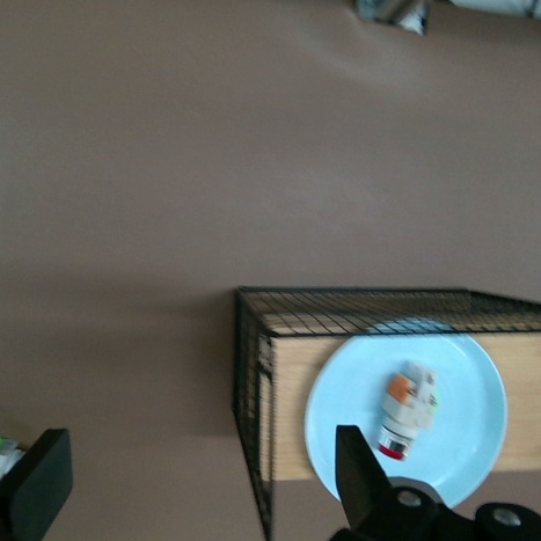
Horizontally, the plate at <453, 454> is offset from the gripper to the right.
